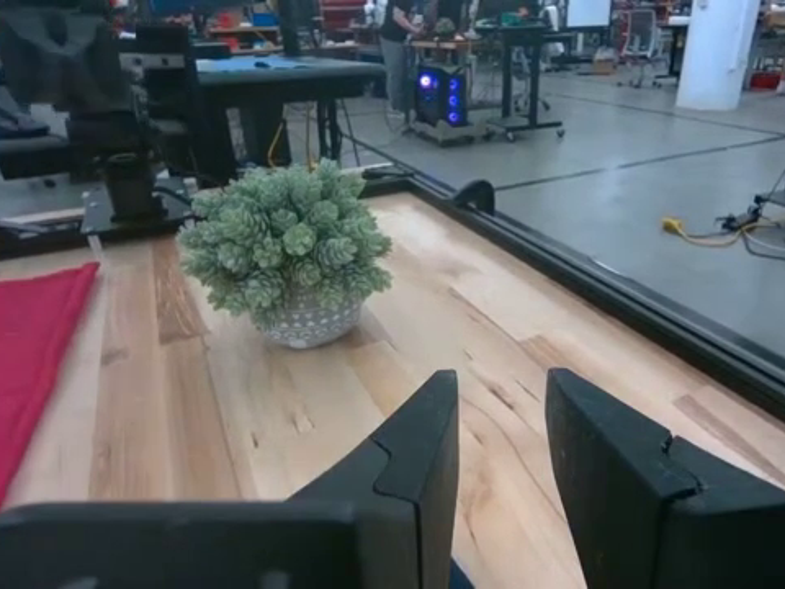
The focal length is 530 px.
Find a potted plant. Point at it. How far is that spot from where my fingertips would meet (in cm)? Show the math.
Where the fingertips would meet: at (502, 386), depth ≈ 10.9 cm
Potted plant: at (283, 244), depth ≈ 35.4 cm
Forward = object depth − fingertip depth = 35.4 − 10.9 = 24.5 cm
Right of the fingertips ≈ -12.2 cm
Down from the fingertips ≈ -5.3 cm
Distance = √(forward² + right² + down²) = √(24.5² + (-12.2)² + (-5.3)²) = 27.9 cm
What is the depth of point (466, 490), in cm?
30.3
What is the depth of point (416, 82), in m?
4.398
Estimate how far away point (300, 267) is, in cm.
36.2
